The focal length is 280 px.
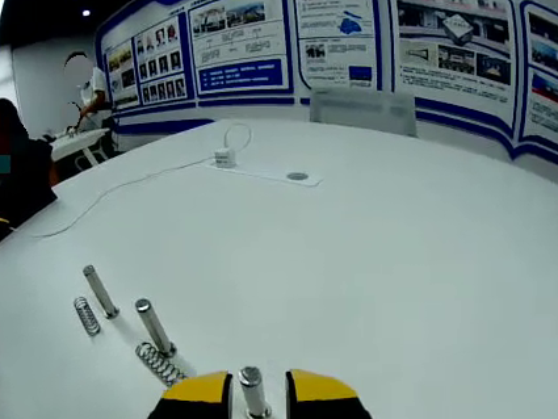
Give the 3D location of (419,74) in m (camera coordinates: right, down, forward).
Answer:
(1.014, -0.999, 1.639)

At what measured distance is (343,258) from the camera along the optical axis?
29.5cm

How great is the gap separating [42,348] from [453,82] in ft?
7.425

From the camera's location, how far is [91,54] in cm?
336.5

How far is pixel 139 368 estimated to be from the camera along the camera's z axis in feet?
0.562

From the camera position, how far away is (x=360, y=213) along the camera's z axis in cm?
38.4

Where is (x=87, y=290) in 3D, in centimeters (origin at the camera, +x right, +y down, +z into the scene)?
(-22.0, 8.8, 25.1)

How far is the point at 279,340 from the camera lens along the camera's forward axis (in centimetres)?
20.1

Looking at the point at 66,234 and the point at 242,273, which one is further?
the point at 66,234

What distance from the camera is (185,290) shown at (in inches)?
10.05

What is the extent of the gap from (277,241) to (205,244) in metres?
0.088

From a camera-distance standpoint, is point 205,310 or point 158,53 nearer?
point 205,310

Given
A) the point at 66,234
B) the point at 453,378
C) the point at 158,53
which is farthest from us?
the point at 158,53

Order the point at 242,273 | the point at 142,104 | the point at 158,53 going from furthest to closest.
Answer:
the point at 142,104 → the point at 158,53 → the point at 242,273

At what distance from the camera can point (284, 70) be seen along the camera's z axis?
2.180 metres

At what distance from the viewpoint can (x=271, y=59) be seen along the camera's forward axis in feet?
7.175

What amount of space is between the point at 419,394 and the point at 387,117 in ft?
3.392

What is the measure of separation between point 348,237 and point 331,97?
872 mm

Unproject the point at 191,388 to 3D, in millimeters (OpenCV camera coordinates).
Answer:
(-31, 62, 79)

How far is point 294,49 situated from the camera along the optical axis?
2.034 meters

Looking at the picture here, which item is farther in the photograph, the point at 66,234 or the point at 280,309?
the point at 66,234

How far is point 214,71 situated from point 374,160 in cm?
248.6

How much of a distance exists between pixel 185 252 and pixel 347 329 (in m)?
0.204
